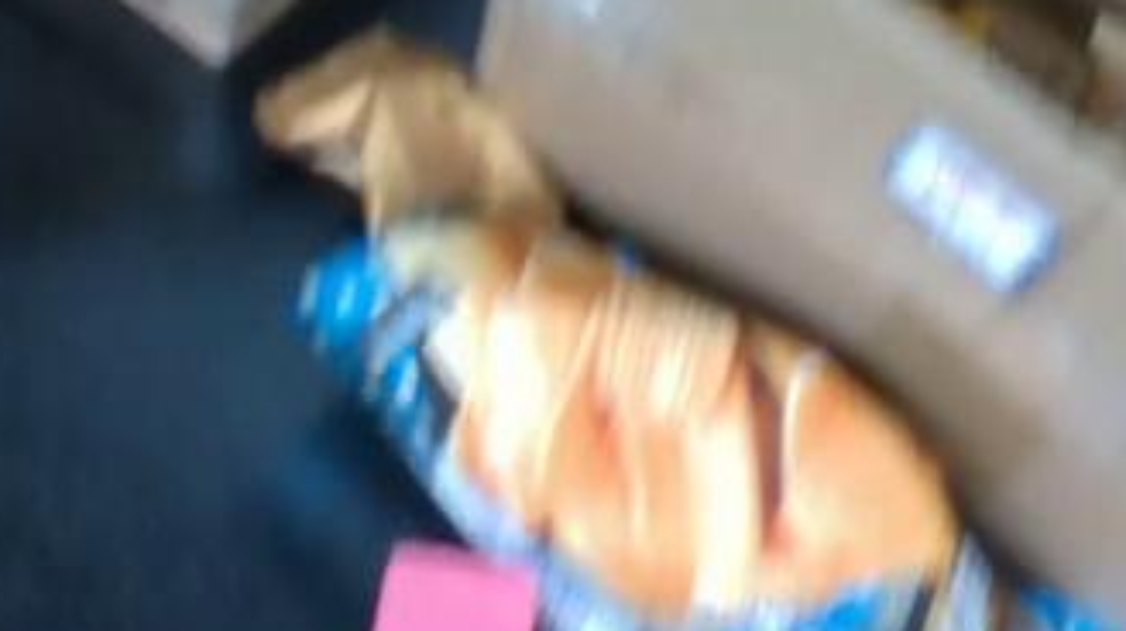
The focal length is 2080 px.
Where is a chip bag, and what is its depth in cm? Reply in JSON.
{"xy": [753, 560], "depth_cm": 48.4}
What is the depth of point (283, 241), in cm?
57.7
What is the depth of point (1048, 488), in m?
0.537
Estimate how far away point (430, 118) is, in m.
0.577
